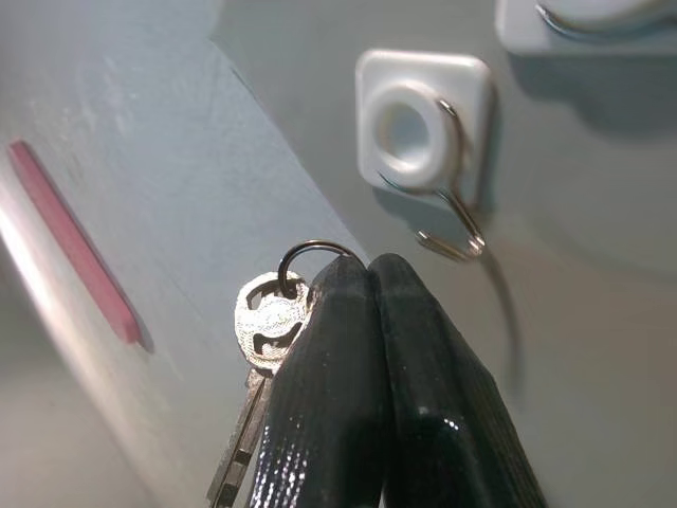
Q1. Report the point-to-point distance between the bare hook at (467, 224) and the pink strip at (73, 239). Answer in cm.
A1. roughly 51.5 centimeters

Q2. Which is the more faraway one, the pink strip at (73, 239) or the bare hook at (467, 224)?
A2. the pink strip

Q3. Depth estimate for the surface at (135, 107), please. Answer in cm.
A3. roughly 26.5 centimeters

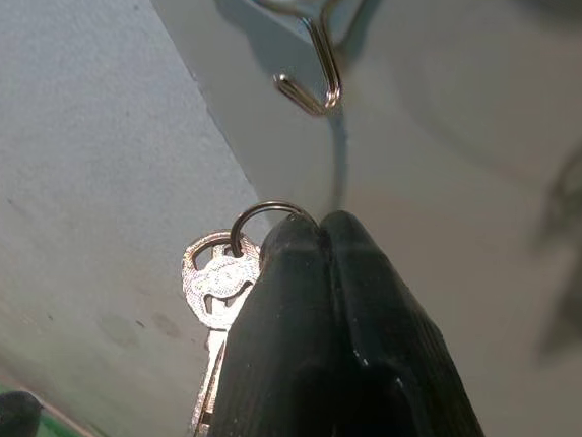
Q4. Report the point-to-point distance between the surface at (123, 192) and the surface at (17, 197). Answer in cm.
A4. roughly 12.8 centimeters

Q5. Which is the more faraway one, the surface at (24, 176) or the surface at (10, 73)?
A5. the surface at (24, 176)

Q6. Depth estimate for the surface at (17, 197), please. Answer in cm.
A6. roughly 27.6 centimeters

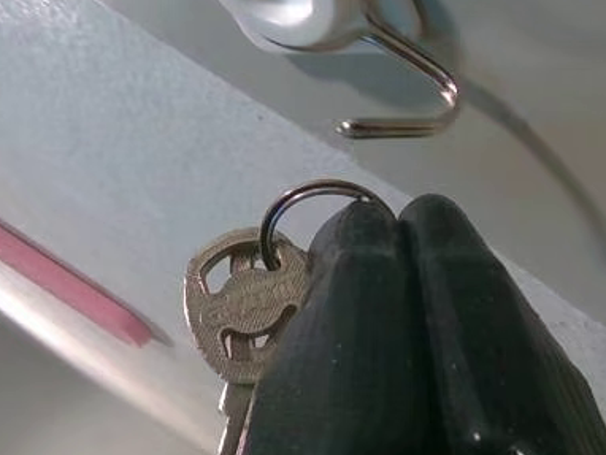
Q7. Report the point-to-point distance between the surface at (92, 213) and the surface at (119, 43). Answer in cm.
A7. roughly 18.1 centimeters

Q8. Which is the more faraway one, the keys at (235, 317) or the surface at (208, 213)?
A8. the surface at (208, 213)

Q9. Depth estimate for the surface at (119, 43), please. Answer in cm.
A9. roughly 18.2 centimeters

